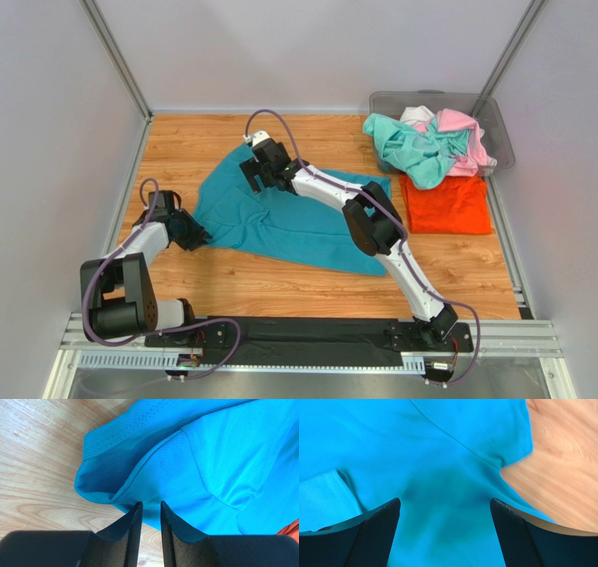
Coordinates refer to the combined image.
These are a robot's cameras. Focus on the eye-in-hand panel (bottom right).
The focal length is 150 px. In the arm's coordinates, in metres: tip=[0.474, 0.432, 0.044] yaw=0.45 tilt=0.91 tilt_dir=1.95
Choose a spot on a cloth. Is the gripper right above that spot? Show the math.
Cloth: pixel (439, 451)
Going straight down, the gripper lands at: (444, 498)
Gap right in the image ≈ -0.006 m
Gap up in the image ≈ 0.052 m
Image right, in the arm's axes = (cos(yaw), sin(yaw)) = (cos(0.45), sin(0.45)) = (0.900, 0.435)
Image up, in the arm's axes = (-sin(yaw), cos(yaw)) = (-0.435, 0.900)
Move = gap right × image right + gap up × image up = -0.006 × (0.900, 0.435) + 0.052 × (-0.435, 0.900) = (-0.028, 0.044) m
Target = tip + move = (0.474, 0.432) + (-0.028, 0.044) = (0.446, 0.476) m
Distance to move = √((-0.028)² + 0.044²) = 0.052 m
Lined up (within 0.02 m)? 0.052 ≥ 0.02, so no
